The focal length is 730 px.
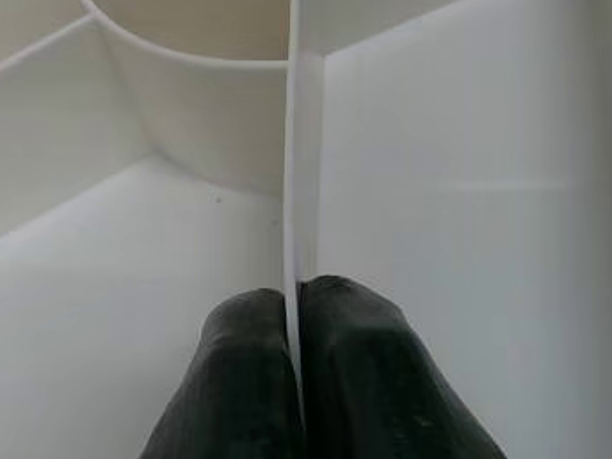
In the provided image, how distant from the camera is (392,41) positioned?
6.04 inches

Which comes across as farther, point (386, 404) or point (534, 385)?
point (534, 385)

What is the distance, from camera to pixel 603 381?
0.385 ft

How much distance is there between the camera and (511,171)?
0.133 m

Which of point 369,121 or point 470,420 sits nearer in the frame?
point 470,420

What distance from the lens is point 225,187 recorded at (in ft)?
0.469

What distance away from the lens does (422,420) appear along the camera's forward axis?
0.215 ft

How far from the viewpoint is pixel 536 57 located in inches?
5.77

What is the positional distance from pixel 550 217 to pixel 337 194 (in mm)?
35

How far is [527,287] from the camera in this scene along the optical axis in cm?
12.4

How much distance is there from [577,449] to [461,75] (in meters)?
0.073

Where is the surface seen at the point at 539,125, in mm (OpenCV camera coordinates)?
(42, -19, 138)

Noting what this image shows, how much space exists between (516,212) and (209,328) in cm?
6.0

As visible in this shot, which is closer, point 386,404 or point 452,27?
point 386,404

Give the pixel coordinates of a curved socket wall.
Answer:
[168, 80]

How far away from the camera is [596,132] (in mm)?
133

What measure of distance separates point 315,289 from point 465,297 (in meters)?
0.047

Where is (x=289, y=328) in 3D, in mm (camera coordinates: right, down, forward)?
(-2, 11, 78)
